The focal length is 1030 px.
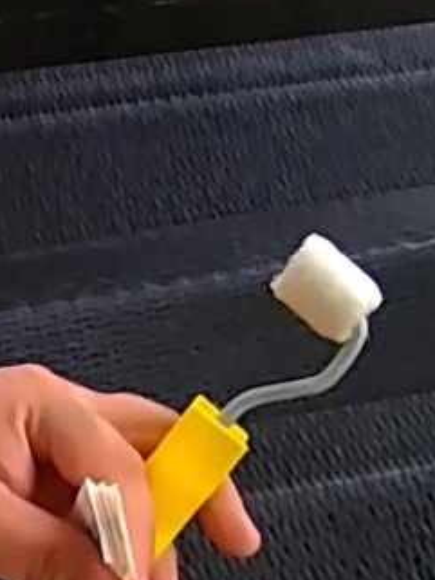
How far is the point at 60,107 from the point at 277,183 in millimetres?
110

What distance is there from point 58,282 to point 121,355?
0.04 metres

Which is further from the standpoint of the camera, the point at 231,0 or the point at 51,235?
the point at 231,0

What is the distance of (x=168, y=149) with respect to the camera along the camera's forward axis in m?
0.48

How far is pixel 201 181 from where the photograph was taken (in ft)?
1.56

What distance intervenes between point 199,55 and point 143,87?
1.38 inches

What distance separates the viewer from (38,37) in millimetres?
503

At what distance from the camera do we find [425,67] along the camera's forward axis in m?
0.51

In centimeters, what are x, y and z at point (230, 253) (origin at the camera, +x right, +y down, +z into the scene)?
(0.5, -1.6, 46.1)

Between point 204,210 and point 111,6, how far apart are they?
0.13 m

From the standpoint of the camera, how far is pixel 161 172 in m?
0.48

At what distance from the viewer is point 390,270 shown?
463mm

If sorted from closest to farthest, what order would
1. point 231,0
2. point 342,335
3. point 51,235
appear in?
point 342,335
point 51,235
point 231,0

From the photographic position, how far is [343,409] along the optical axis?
0.44 metres

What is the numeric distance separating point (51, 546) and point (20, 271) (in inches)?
5.77

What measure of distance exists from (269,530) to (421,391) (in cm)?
8.7

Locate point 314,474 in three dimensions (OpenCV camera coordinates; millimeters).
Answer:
(38, 72, 428)

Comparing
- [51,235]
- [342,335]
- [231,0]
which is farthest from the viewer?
[231,0]

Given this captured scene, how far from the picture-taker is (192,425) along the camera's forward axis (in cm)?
35.9

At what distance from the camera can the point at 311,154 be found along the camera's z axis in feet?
1.59

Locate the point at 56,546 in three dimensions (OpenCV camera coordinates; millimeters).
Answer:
(-52, 81, 338)

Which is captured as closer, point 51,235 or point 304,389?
point 304,389
